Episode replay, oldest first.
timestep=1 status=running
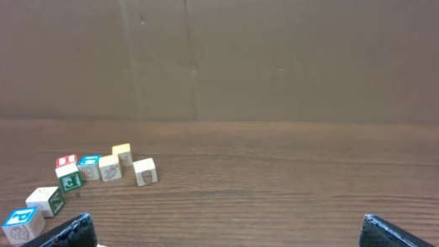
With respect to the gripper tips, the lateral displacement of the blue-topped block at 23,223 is 245 millimetres to the left.
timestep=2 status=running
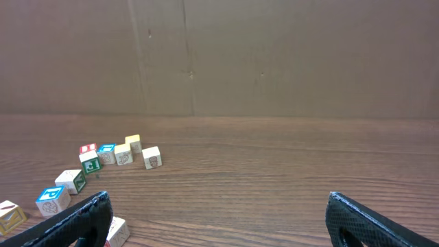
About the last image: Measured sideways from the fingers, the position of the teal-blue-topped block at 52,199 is 246 millimetres to the left.
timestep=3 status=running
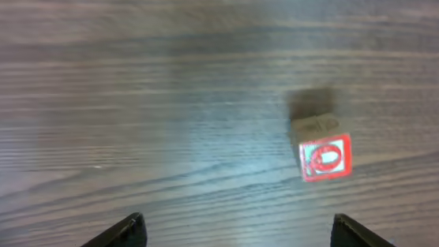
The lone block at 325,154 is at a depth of 151 millimetres.
